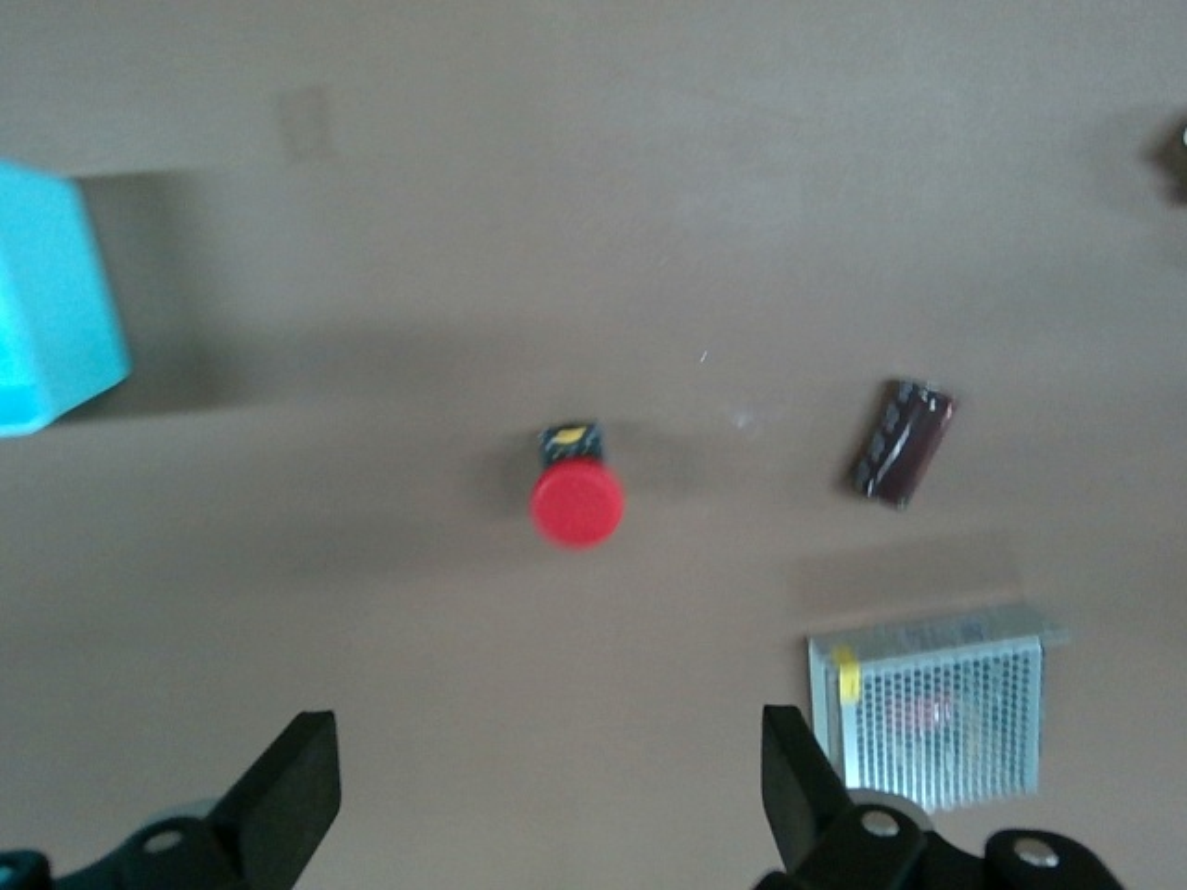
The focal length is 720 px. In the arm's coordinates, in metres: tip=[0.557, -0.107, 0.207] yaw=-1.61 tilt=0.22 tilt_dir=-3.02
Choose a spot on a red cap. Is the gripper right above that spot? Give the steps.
Red cap: pixel (577, 505)
Where the gripper would land: (561, 503)
Error right in the picture ≈ 0.007 m
Error up in the picture ≈ -0.001 m
Picture right, in the arm's axes = (cos(yaw), sin(yaw)) = (cos(-1.61), sin(-1.61)) = (-0.039, -0.999)
Picture up, in the arm's axes = (-sin(yaw), cos(yaw)) = (0.999, -0.039)
Move = error right × picture right + error up × picture up = 0.007 × (-0.039, -0.999) + (-0.001) × (0.999, -0.039) = (-0.001, -0.007) m
Target = tip + move = (0.557, -0.107) + (-0.001, -0.007) = (0.556, -0.114) m
Length of the move = √((-0.001)² + (-0.007)²) = 0.007 m
Lined up (within 0.02 m)? 0.007 < 0.02, so yes
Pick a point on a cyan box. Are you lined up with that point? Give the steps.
Cyan box: pixel (54, 305)
Where the gripper would land: (561, 503)
Error right in the picture ≈ -0.207 m
Error up in the picture ≈ 0.083 m
Picture right, in the arm's axes = (cos(yaw), sin(yaw)) = (cos(-1.61), sin(-1.61)) = (-0.039, -0.999)
Picture up, in the arm's axes = (-sin(yaw), cos(yaw)) = (0.999, -0.039)
Move = error right × picture right + error up × picture up = -0.207 × (-0.039, -0.999) + 0.083 × (0.999, -0.039) = (0.091, 0.204) m
Target = tip + move = (0.557, -0.107) + (0.091, 0.204) = (0.648, 0.097) m
Length of the move = √(0.091² + 0.204²) = 0.223 m
Lined up (within 0.02 m)? 0.223 ≥ 0.02, so no
